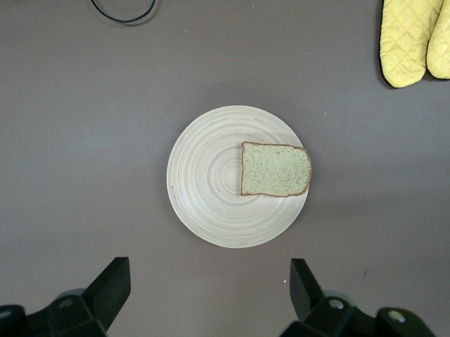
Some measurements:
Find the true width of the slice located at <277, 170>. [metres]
I'd say 0.140 m.

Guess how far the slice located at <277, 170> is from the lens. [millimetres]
The camera is 567 mm from the slice located at <277, 170>.

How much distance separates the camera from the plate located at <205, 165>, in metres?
It's roughly 0.597 m from the lens.

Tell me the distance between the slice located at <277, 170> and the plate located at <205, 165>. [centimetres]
It's about 15.4 cm.

